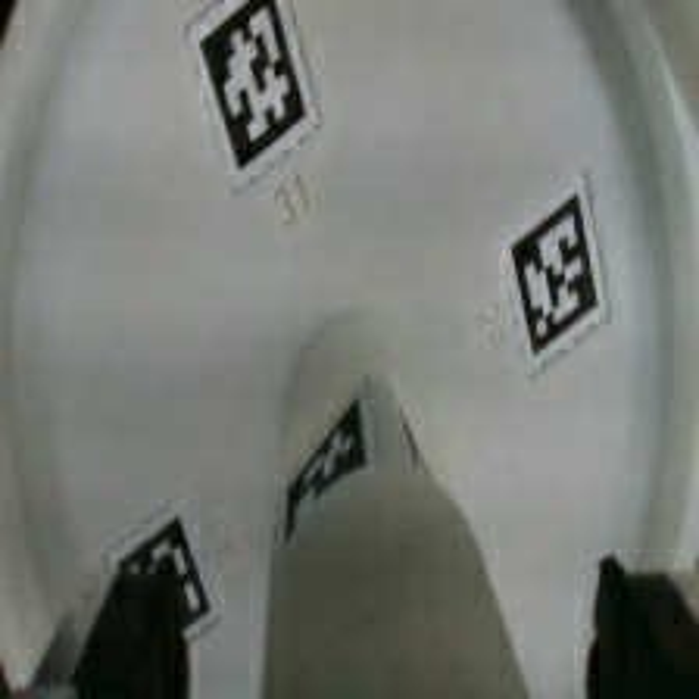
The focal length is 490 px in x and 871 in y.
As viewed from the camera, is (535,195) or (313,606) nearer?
(313,606)

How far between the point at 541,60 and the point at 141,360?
0.386ft

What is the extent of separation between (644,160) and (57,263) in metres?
0.159

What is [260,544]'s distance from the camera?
0.487 feet

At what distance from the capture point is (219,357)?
0.454ft

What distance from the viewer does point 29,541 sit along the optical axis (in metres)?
0.141

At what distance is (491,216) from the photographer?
138 millimetres

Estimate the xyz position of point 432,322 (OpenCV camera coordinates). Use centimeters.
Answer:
(2.2, -0.3, 14.2)

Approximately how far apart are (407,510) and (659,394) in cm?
11.1

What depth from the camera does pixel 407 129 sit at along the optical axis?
0.132 m

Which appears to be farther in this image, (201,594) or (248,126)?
(201,594)

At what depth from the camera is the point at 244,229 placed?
0.133 metres

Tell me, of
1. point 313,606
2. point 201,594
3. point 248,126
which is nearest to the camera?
point 313,606

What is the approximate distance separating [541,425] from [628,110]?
55mm

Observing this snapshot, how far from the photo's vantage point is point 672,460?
5.86 inches

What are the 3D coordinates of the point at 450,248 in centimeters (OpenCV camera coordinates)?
(2.7, -1.5, 13.8)

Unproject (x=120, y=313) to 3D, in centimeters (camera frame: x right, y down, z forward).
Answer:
(-6.3, -0.5, 13.4)

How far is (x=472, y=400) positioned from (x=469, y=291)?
0.062ft

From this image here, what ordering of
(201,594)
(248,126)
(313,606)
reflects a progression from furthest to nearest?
(201,594), (248,126), (313,606)

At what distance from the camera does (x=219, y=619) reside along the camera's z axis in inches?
5.97

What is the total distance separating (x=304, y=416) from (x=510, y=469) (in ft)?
0.213

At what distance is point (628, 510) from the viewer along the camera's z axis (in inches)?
6.12

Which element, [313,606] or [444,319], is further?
[444,319]
